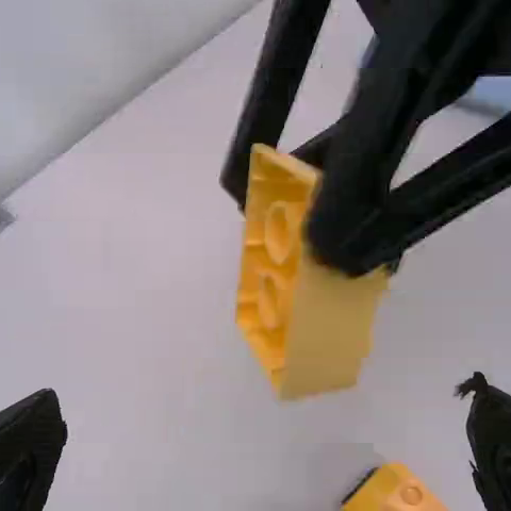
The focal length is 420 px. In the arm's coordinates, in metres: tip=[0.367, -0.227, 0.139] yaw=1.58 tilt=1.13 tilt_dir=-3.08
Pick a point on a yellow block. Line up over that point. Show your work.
Yellow block: at (325, 331)
Where the gripper would land: (265, 410)
Offset right in the picture ≈ 0.014 m
Offset up in the picture ≈ 0.008 m
Picture right, in the arm's axes = (cos(yaw), sin(yaw)) = (cos(1.58), sin(1.58)) = (-0.009, 1.000)
Picture up, in the arm's axes = (-sin(yaw), cos(yaw)) = (-1.000, -0.009)
Move = offset right × picture right + offset up × picture up = 0.014 × (-0.009, 1.000) + 0.008 × (-1.000, -0.009) = (-0.008, 0.014) m
Target = tip + move = (0.367, -0.227) + (-0.008, 0.014) = (0.359, -0.213) m
Length of the move = √((-0.008)² + 0.014²) = 0.016 m
Already lined up (within 0.02 m)? 0.016 < 0.02, so yes
